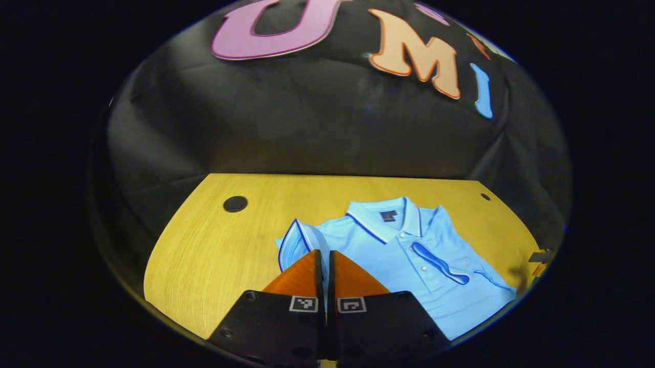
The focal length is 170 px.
distance from camera to the light blue polo shirt at (x=409, y=245)?
A: 0.121 meters B: 0.235 meters
Answer:
B
depth check: the spot at pixel (x=224, y=136) beyond the yellow wooden table at (x=204, y=256)?
A: No B: Yes
Answer:
B
From the camera, how far is the spot at pixel (x=301, y=191)?
A: 0.688 meters B: 0.349 meters
Answer:
B
camera to the spot at pixel (x=259, y=88) distance pls
A: 0.261 meters B: 0.121 meters
Answer:
A
Depth estimate for the spot at pixel (x=284, y=115), please.
A: 0.135 meters B: 0.205 meters C: 0.089 meters D: 0.310 meters
Answer:
D
What distance separates the spot at pixel (x=348, y=175) from the camera?
A: 0.218 meters B: 0.432 meters C: 0.859 meters
Answer:
B
Which is further into the scene, the spot at pixel (x=225, y=253) or the spot at pixel (x=263, y=90)?
A: the spot at pixel (x=263, y=90) B: the spot at pixel (x=225, y=253)
Answer:
A
So how far is the yellow wooden table at (x=204, y=256) from the spot at pixel (x=301, y=191)?
A: 0.242 meters B: 0.135 meters
Answer:
A
